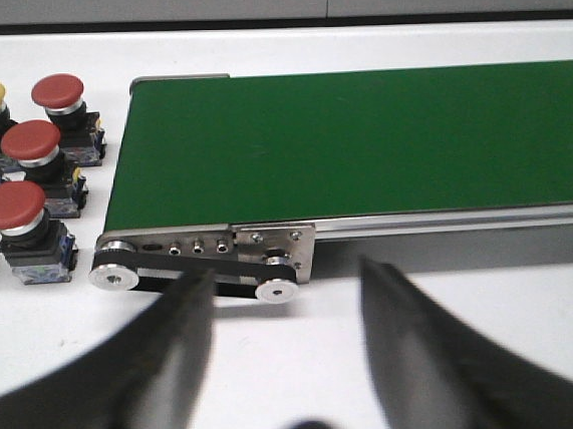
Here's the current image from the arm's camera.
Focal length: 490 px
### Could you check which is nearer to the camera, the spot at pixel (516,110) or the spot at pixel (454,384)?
The spot at pixel (454,384)

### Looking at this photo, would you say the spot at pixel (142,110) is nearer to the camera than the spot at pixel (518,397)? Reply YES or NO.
NO

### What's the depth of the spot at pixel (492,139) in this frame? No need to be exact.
About 347mm

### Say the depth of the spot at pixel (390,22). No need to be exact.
About 569mm

